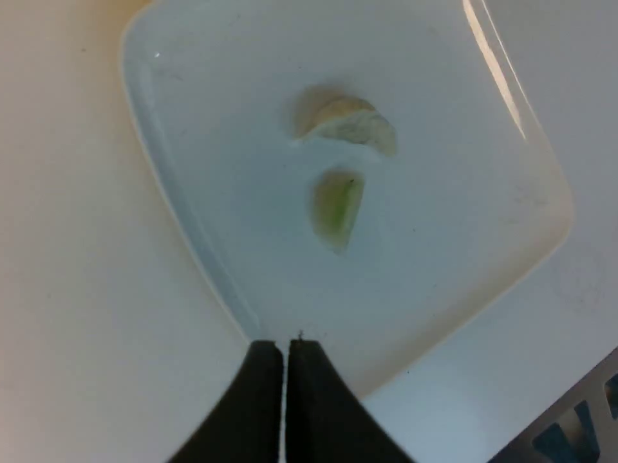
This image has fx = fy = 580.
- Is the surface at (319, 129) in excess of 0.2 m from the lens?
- yep
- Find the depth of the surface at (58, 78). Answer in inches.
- around 10.8 in
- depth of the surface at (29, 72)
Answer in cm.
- around 27.0 cm
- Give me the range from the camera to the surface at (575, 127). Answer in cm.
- around 42.9 cm
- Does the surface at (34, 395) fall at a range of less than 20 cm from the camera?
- nope
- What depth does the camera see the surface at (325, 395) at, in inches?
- around 3.6 in
